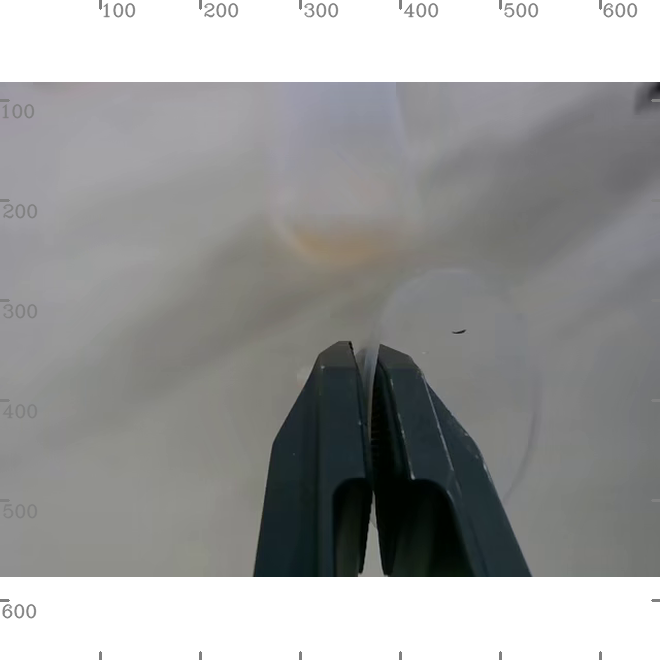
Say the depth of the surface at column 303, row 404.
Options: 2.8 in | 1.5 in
2.8 in
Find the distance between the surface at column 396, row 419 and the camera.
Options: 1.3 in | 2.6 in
2.6 in
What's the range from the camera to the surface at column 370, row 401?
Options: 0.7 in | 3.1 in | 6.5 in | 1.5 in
3.1 in
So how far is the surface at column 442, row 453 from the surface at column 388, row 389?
0.6 in
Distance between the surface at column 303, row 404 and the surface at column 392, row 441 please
0.7 in
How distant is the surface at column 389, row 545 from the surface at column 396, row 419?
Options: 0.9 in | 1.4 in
0.9 in
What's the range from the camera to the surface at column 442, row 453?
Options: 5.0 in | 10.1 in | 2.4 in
2.4 in
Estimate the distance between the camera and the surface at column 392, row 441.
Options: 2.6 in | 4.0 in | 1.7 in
2.6 in
